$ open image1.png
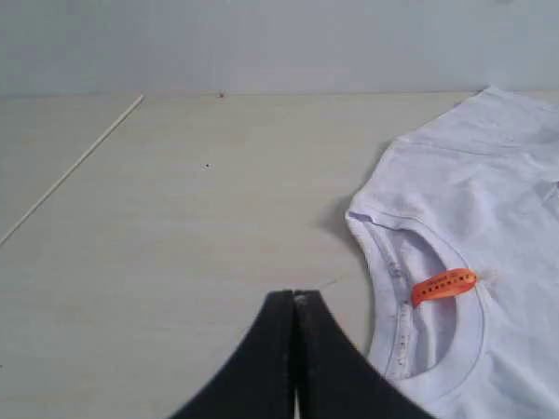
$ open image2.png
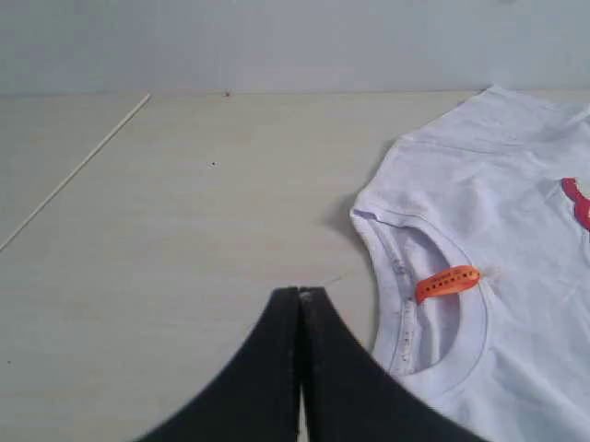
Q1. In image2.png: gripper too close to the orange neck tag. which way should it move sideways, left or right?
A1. Left

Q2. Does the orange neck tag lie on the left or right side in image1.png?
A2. Right

